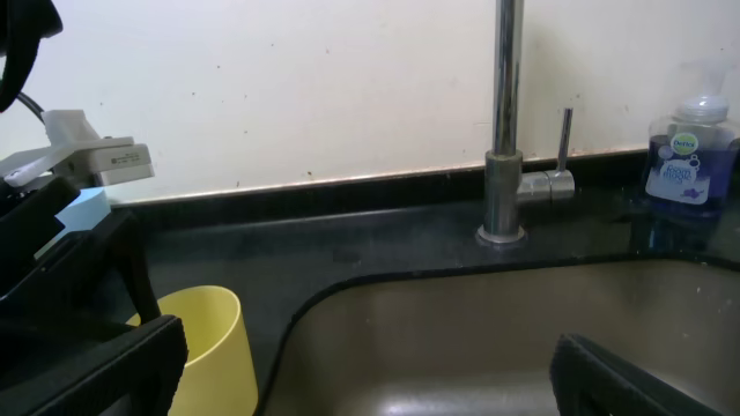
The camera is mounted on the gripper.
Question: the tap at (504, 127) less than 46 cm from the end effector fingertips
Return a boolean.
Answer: true

